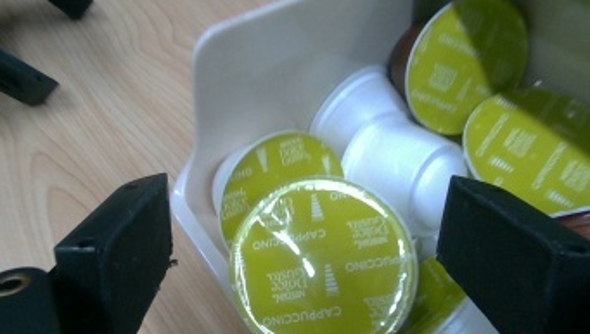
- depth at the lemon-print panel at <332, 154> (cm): no lemon-print panel in this image
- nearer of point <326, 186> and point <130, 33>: point <326, 186>
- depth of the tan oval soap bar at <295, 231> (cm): not in this picture
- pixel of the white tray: <248, 70>
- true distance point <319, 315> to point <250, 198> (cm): 4.4
